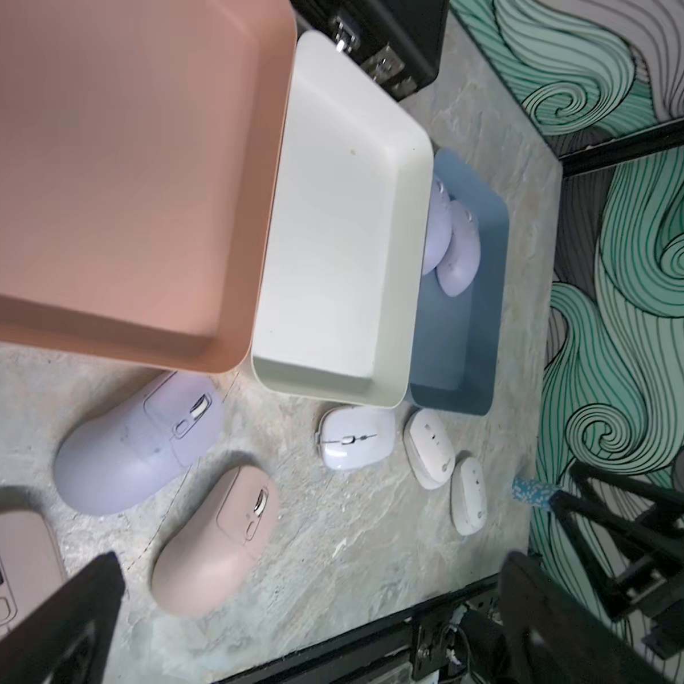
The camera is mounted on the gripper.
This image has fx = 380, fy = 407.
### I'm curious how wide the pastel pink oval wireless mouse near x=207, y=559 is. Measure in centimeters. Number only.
6

